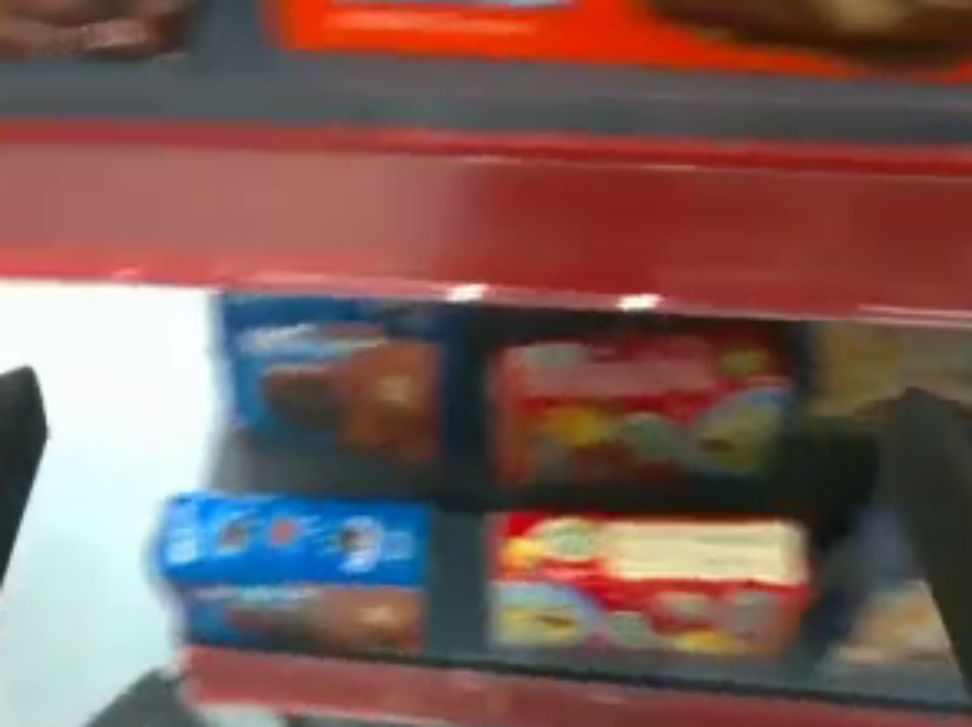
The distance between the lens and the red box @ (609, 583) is 53.7cm.
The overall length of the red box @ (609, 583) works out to 15.5cm.
